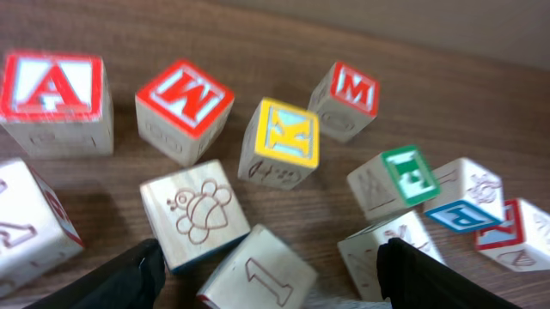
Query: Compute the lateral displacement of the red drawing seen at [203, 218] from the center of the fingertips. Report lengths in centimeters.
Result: Left: 2.6 cm
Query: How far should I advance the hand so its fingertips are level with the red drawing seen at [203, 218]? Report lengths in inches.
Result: 0.4 in
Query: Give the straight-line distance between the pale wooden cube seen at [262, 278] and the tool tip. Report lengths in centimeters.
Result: 1.2 cm
